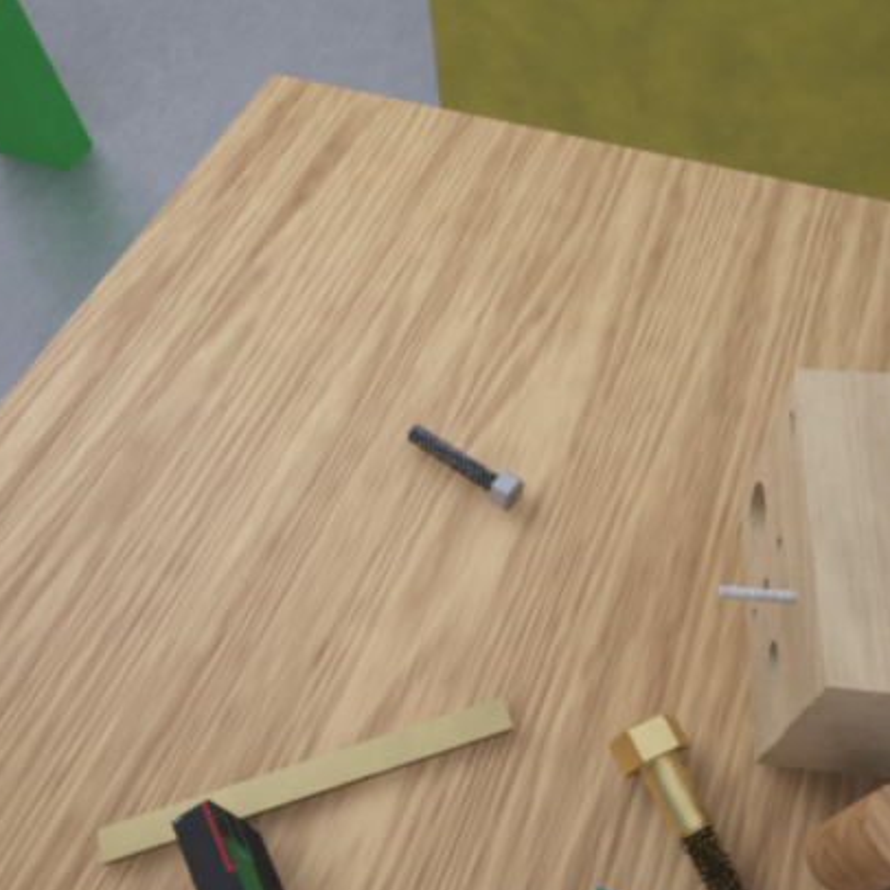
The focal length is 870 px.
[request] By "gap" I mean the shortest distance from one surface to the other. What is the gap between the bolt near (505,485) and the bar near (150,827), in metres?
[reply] 0.085 meters
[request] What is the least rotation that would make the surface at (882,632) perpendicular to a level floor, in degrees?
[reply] 90°
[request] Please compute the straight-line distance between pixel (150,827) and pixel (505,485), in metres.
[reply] 0.200 meters
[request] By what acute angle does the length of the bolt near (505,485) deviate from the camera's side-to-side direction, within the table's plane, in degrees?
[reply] 39°
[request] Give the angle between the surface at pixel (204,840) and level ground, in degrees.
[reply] 0°
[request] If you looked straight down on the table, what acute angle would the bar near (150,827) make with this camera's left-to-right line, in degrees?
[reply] 16°
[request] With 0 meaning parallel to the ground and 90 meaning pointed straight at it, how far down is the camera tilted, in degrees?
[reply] 57°
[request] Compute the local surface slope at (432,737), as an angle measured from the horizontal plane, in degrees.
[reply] 1°
